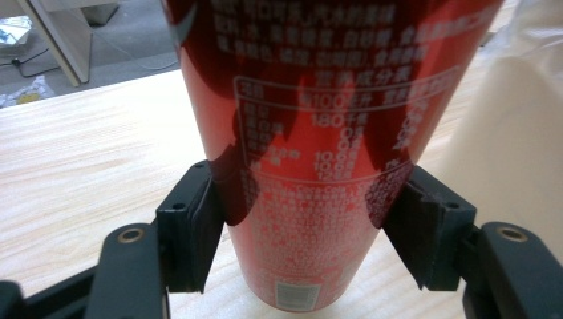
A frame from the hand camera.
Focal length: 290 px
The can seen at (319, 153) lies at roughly 0.054 m from the camera.
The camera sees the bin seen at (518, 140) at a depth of 0.132 m.
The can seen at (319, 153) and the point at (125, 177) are 0.201 m apart.
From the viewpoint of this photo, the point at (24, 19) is 1.550 m away.
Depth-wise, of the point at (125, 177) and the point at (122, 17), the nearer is the point at (125, 177).
